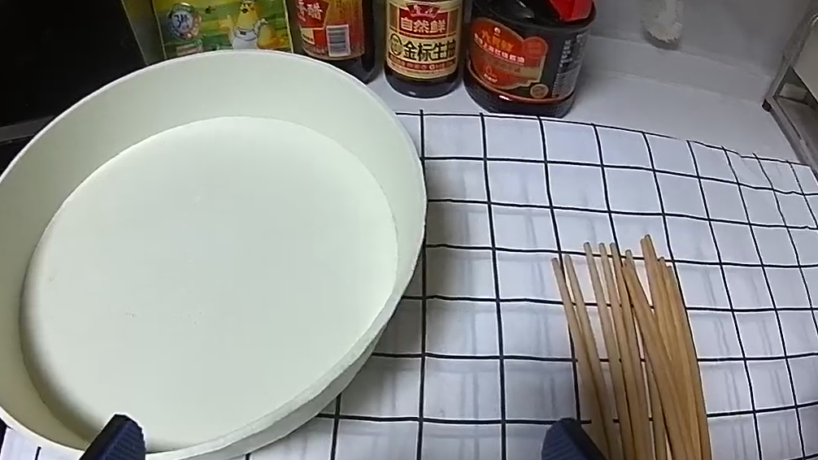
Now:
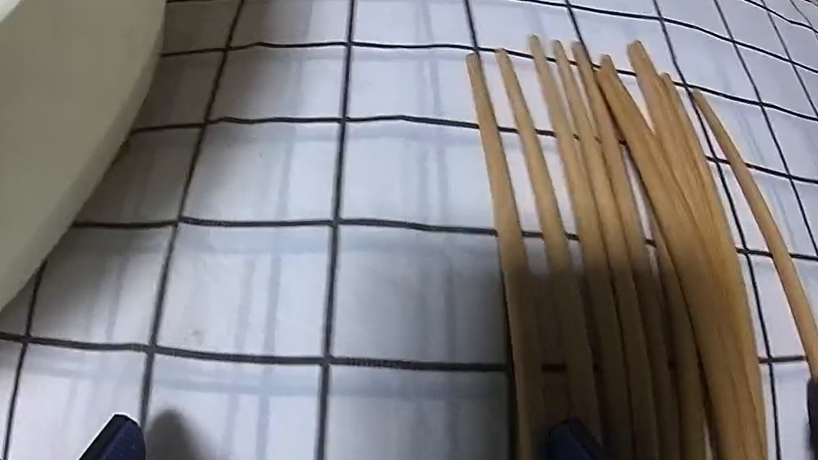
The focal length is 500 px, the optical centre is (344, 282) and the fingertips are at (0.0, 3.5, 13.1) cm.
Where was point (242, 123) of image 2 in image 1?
[445, 300]
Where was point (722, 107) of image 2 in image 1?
[694, 271]
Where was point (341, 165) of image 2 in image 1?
[499, 327]
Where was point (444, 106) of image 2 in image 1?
[546, 291]
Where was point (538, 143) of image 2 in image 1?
[586, 311]
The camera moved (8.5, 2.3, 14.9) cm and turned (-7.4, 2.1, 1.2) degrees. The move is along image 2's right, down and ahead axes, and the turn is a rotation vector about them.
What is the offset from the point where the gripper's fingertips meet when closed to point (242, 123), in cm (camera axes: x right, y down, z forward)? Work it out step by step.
In image 1: (445, 300)
Lens distortion: small
With the camera's turn undone = (445, 300) rotated by (7.4, -2.1, -1.2) degrees = (426, 233)
Disparity in x = 426 − 242 = 184 px
Pixels from centre = 426 − 344 = 82 px
Depth = (focal length × move right − pixels from centre × move ahead) ÷ disparity = (500 × 8.5 − 82 × 14.9) ÷ 184 = (4250 − 1221.8) ÷ 184 = 3028.2 ÷ 184 = 16.5 cm
Right of the camera ≈ -3.5 cm
Down from the camera ≈ -5.5 cm
Offset = (right, down, depth) − fingertips = (-3.5, -5.5, 16.5) − (0.0, 3.5, 13.1) = (-3.5, -9.0, 3.4) cm
Between the fingers? no
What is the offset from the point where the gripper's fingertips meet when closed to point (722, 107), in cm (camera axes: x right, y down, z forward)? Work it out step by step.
In image 1: (694, 271)
Lens distortion: too large to triangulate
Depth ≈ 15.6 cm
Right of the camera ≈ 15.9 cm
Down from the camera ≈ -7.4 cm
Offset = (right, down, depth) − fingertips = (15.9, -7.4, 15.6) − (0.0, 3.5, 13.1) = (15.9, -10.9, 2.5) cm
Between the fingers? no
